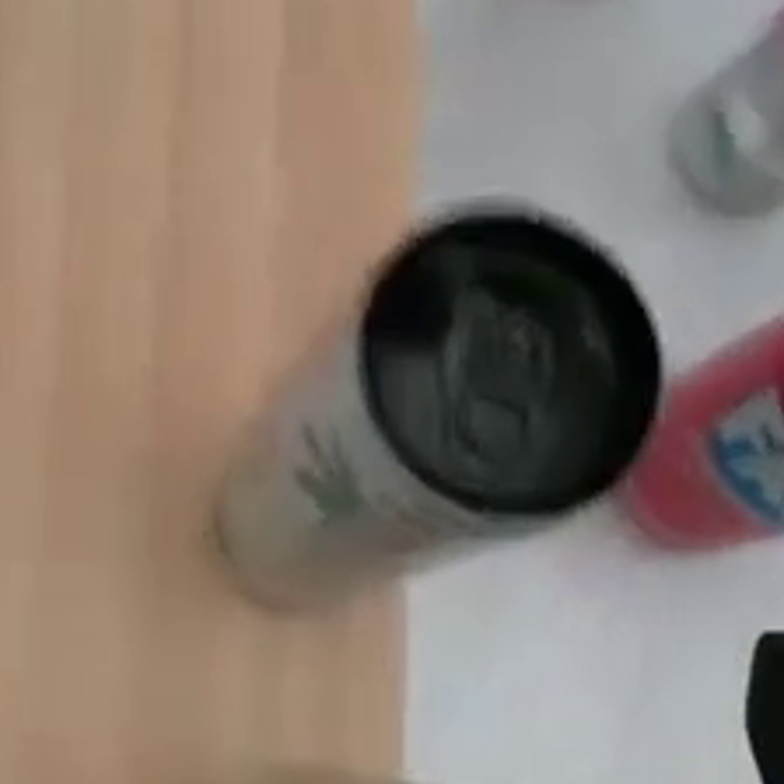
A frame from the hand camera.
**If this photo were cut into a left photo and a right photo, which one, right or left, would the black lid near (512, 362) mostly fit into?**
Right.

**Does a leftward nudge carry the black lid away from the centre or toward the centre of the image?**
Toward the centre.

